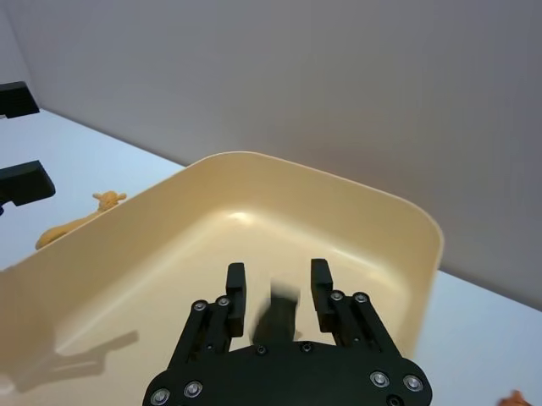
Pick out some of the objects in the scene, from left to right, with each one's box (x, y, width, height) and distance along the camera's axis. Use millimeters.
1. beige plastic bin: [0, 152, 443, 254]; 285 mm
2. orange toy giraffe: [36, 191, 90, 59]; 325 mm

